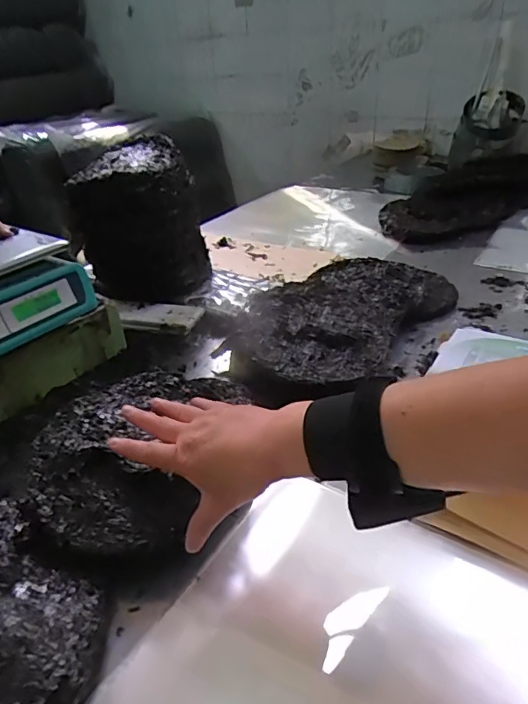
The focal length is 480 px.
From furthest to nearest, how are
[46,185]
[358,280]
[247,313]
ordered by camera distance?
[46,185] > [358,280] > [247,313]

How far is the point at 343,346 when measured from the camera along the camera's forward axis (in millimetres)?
635

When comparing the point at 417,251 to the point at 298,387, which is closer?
the point at 298,387

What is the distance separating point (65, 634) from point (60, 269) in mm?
436

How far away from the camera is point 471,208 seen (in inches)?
46.01

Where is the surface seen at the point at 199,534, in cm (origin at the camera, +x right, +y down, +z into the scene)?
(-5.2, 14.7, 38.9)

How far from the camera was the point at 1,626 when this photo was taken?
35.7cm

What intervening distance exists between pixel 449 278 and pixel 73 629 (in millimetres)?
823

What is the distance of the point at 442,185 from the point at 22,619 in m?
1.248

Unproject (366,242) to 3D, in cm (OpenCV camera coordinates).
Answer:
(24.2, -25.8, 114.4)

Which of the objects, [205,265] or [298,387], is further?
[205,265]

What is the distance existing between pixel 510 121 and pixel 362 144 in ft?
2.177

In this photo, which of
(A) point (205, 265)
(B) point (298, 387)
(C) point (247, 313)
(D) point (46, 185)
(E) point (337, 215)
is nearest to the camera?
(B) point (298, 387)

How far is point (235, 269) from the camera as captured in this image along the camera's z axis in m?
1.019

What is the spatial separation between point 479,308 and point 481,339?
17.6 cm

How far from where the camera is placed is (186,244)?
84.6cm

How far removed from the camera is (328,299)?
700 millimetres

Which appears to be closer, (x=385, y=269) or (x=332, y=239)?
(x=385, y=269)

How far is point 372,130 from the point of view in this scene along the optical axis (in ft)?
6.644

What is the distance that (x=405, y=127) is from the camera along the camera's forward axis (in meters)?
1.854

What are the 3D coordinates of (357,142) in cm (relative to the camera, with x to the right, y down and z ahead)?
(39.7, -88.8, 205.3)

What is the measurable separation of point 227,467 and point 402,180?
4.073ft

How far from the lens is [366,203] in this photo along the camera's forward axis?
55.84 inches
